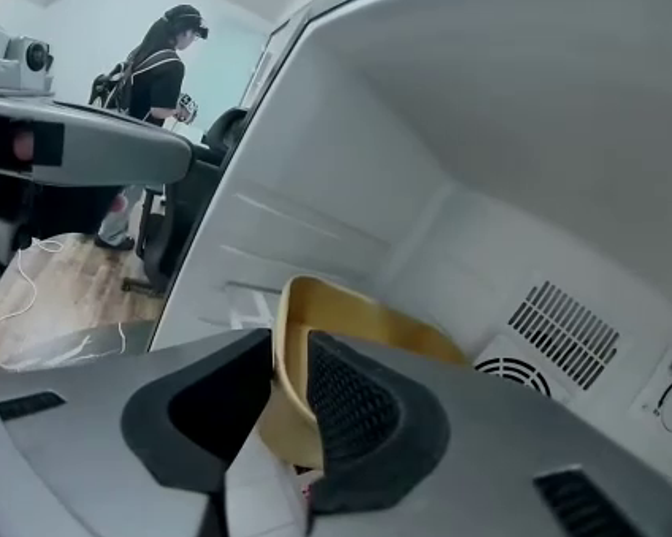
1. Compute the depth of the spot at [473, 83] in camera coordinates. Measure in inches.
3.4 inches
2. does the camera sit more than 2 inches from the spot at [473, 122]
yes
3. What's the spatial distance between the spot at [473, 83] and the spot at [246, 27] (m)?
3.990 meters
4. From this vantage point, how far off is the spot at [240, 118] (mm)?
526 millimeters
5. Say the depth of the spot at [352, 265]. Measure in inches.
9.9 inches
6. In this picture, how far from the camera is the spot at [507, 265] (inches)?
8.0 inches
